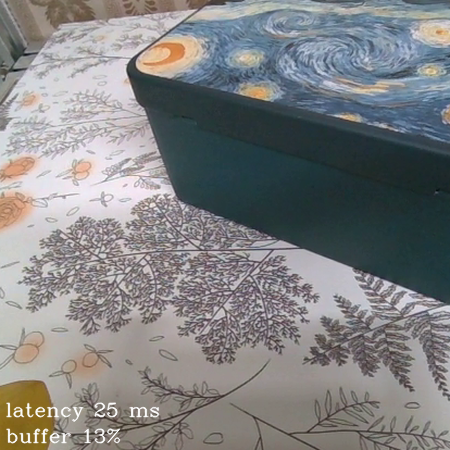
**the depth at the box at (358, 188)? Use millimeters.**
153 mm

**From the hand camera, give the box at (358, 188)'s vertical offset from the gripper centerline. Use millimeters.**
up 23 mm

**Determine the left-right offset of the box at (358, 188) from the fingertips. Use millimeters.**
right 36 mm

